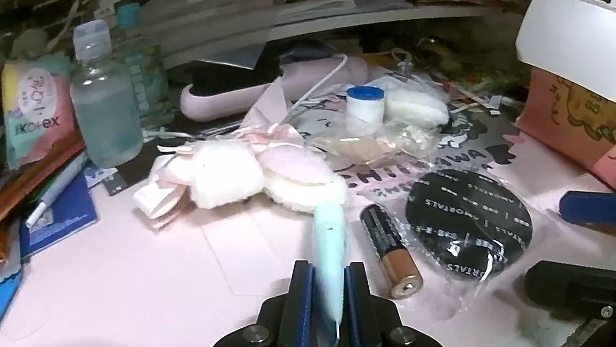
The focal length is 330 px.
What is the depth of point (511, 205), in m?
0.14
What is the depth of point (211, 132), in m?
0.24
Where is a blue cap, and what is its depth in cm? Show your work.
Pixel: (356, 92)
Edge pixels: (346, 93), (384, 93)
Apparent span = 384 − 346 = 38 px
Real span ≈ 2.8 cm
Distance = focal length × real span / apparent span = 330 × 2.8 / 38 = 24.3 cm
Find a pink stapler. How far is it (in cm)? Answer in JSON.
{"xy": [297, 75], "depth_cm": 28.7}
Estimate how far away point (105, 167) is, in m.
0.20
